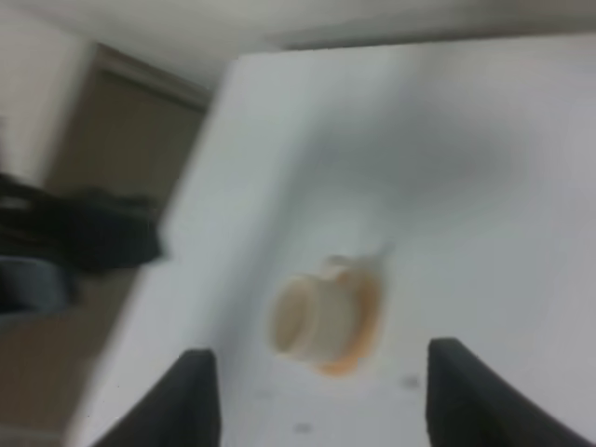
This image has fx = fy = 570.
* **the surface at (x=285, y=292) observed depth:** 386 mm
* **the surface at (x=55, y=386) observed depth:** 1217 mm
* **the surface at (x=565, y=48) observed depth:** 306 mm
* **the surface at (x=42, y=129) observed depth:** 1038 mm
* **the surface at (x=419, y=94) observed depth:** 402 mm
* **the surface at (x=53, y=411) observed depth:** 1228 mm
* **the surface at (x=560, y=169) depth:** 286 mm
